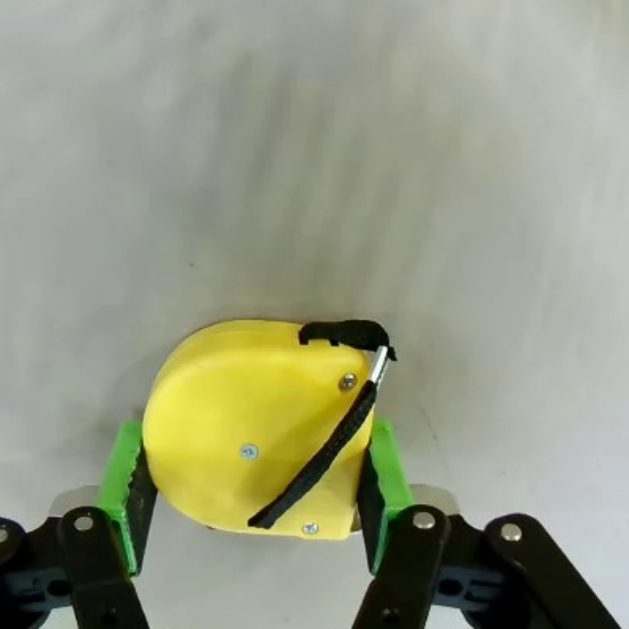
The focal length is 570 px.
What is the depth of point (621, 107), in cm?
12.3
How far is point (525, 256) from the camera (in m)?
0.138
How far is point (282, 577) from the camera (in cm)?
18.0
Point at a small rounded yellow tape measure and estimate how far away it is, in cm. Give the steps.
Location: (246, 401)
Edges: (145, 417), (368, 436)
Apparent size = sqrt((368 - 145)^2 + (436 - 417)^2) = 224 px
Physical size: about 5.1 cm
Distance from the camera = focal length * physical size / apparent size = 570 * 5.1 / 224 = 13.0 cm
